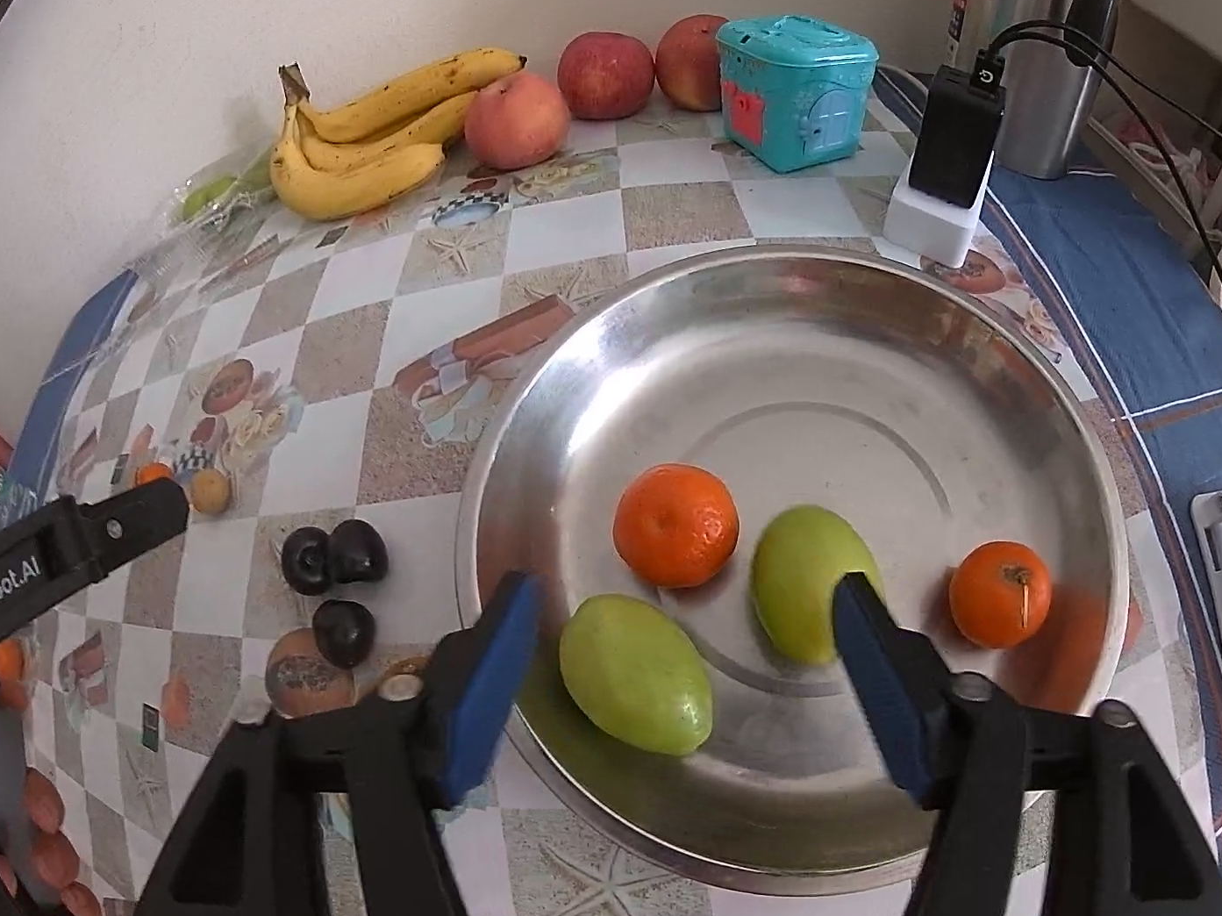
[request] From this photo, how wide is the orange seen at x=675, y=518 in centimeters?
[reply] 3.8 cm
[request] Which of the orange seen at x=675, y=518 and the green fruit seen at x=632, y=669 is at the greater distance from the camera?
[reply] the orange
